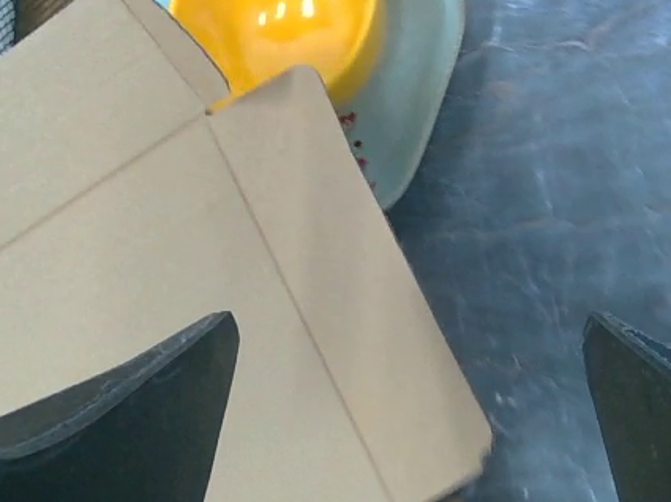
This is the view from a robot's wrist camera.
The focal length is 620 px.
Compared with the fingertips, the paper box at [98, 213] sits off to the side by 13.2 cm to the left.
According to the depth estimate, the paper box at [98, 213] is 25.9 cm from the camera.
